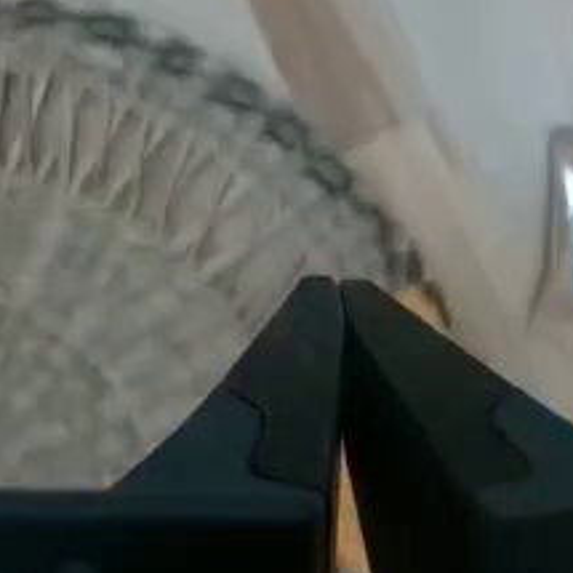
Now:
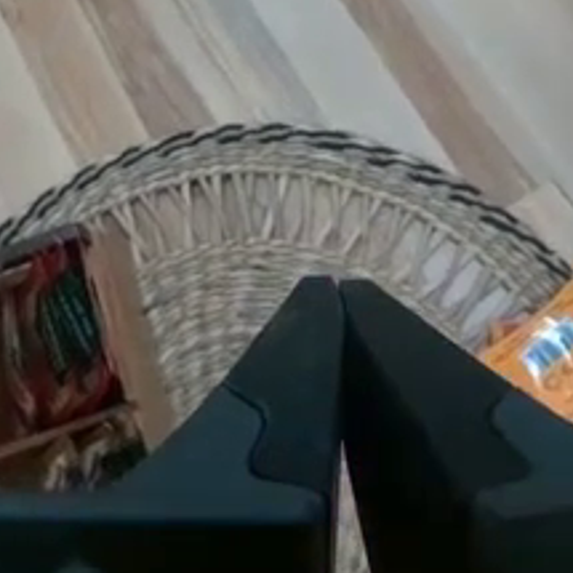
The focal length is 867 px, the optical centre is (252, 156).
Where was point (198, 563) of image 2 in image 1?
on the gripper
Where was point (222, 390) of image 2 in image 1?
on the gripper
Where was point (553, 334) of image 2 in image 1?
hidden
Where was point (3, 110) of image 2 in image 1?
out of view
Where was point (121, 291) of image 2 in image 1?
out of view
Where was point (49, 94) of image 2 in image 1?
out of view
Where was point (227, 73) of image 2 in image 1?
out of view
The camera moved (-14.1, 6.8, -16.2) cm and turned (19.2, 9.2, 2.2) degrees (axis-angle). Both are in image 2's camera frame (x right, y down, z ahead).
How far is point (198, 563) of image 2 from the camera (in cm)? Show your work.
Same point in image 1: it moves with the camera, so can't triangulate
Depth ~ 3.6 cm
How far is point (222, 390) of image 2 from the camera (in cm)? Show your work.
Same point in image 1: it moves with the camera, so can't triangulate
Depth ~ 7.5 cm
